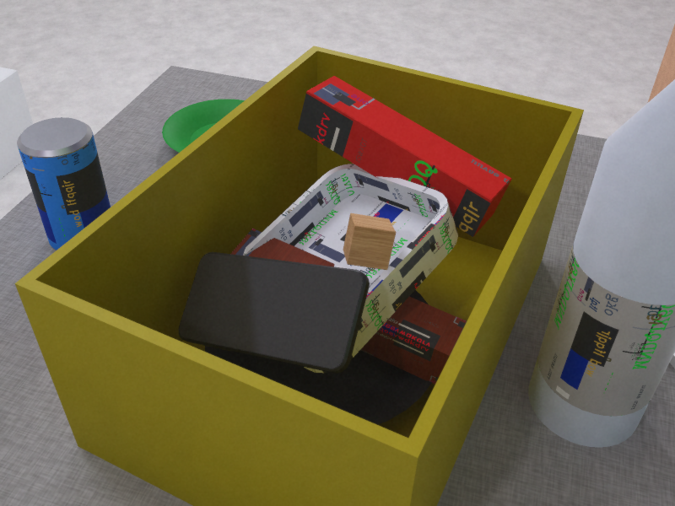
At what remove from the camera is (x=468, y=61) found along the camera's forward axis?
2.808 m

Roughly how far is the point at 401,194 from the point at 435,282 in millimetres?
133

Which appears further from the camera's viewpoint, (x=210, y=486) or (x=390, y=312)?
(x=390, y=312)

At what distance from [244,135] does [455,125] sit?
0.197 meters

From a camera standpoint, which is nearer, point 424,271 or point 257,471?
point 257,471

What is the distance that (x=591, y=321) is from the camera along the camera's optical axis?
0.469 meters

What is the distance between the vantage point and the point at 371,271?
54.9cm

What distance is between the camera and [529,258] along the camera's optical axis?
561 mm

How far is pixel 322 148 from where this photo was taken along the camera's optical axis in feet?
2.424

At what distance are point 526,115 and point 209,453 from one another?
38.9cm

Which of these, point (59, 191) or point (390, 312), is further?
point (59, 191)

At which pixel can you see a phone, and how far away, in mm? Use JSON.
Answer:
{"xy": [276, 309], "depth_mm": 488}

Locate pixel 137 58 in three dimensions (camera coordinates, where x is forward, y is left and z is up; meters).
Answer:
(2.775, 0.791, 0.771)

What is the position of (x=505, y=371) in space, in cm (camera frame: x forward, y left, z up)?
(59.5, -14.3, -10.1)

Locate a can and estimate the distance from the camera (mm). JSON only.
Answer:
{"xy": [63, 176], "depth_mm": 633}

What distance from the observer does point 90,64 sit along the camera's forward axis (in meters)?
2.729

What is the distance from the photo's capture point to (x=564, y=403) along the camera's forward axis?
0.525 meters

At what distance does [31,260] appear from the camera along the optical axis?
690mm

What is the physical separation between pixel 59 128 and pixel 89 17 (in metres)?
2.725
